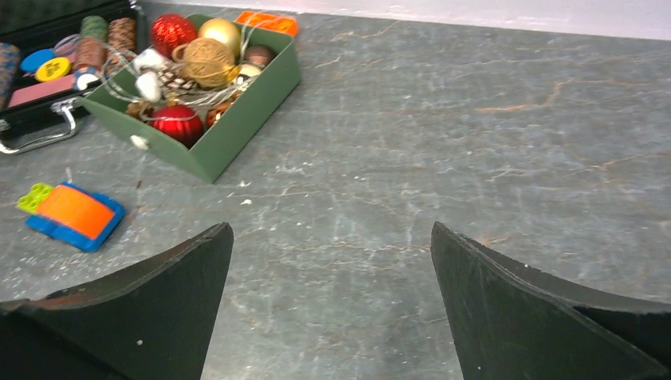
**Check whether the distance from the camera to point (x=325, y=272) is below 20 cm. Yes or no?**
no

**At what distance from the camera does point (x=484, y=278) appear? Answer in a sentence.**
Along the camera's viewing axis, point (x=484, y=278) is 9.8 cm out.

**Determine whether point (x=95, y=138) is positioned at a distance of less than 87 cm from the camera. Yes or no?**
yes

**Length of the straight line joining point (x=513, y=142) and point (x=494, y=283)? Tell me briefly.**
Straight-line distance, point (x=513, y=142) to point (x=494, y=283): 31.4 cm.

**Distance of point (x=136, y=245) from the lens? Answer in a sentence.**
The z-distance from the camera to point (x=136, y=245) is 34.9 cm.

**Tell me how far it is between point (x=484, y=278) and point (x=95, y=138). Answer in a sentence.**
distance from point (x=484, y=278) to point (x=95, y=138) is roughly 51.0 cm

